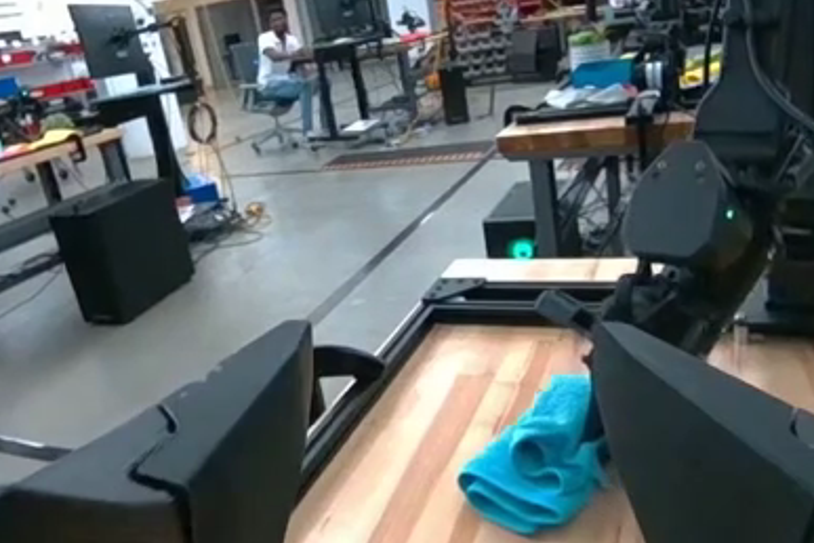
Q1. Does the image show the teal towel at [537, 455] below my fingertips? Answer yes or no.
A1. Yes

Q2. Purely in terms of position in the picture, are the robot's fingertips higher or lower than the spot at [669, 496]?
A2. Higher

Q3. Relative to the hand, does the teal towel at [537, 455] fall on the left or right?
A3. right

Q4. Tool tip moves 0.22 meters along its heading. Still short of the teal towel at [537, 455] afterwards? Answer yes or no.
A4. Yes

